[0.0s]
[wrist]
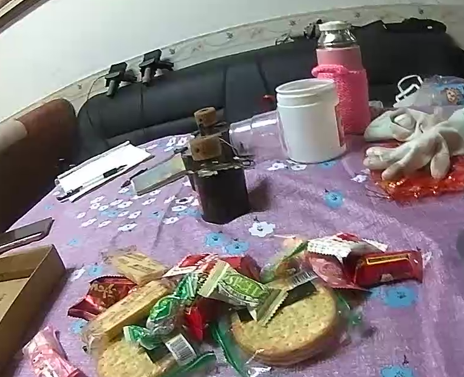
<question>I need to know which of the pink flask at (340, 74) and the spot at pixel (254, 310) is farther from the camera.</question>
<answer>Between the spot at pixel (254, 310) and the pink flask at (340, 74), the one that lies farther from the camera is the pink flask at (340, 74).</answer>
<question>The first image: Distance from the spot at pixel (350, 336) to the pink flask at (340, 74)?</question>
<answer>In the real scene, the pink flask at (340, 74) and the spot at pixel (350, 336) are separated by 41.4 centimeters, point to point.</answer>
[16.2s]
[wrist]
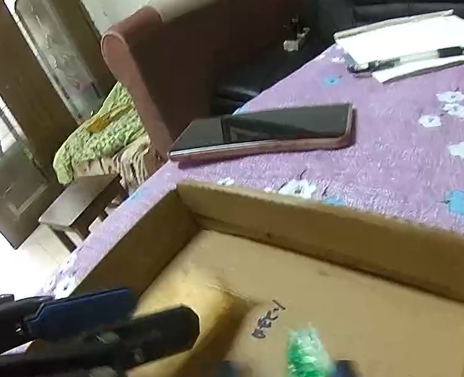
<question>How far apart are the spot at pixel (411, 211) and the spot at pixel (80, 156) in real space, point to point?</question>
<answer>The real-world distance between the spot at pixel (411, 211) and the spot at pixel (80, 156) is approximately 211.8 centimeters.</answer>
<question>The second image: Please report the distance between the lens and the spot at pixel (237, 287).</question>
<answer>In camera coordinates, the spot at pixel (237, 287) has a depth of 20.3 centimeters.</answer>
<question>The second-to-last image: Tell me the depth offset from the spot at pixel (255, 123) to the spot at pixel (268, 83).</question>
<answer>The spot at pixel (268, 83) is more remote from the camera than the spot at pixel (255, 123) by 96.7 centimeters.</answer>
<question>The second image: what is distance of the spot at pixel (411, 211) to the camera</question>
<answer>The depth of the spot at pixel (411, 211) is 19.4 centimeters.</answer>
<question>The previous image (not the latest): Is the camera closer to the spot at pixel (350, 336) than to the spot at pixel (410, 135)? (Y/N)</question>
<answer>Y</answer>
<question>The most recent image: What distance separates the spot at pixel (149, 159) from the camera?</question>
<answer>The picture puts the spot at pixel (149, 159) at a depth of 152.3 centimeters.</answer>
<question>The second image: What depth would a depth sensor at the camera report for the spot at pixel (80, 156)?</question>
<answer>The estimated depth of the spot at pixel (80, 156) from the camera is 205.6 centimeters.</answer>
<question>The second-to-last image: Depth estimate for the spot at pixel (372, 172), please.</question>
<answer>The camera is separated from the spot at pixel (372, 172) by 43.4 centimeters.</answer>
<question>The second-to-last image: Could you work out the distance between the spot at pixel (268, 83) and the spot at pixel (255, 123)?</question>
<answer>Measured in 3D, the distance from the spot at pixel (268, 83) to the spot at pixel (255, 123) is 103.2 centimeters.</answer>
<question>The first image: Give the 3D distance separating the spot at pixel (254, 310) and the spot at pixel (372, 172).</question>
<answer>Going straight from the spot at pixel (254, 310) to the spot at pixel (372, 172) covers 26.7 centimeters.</answer>
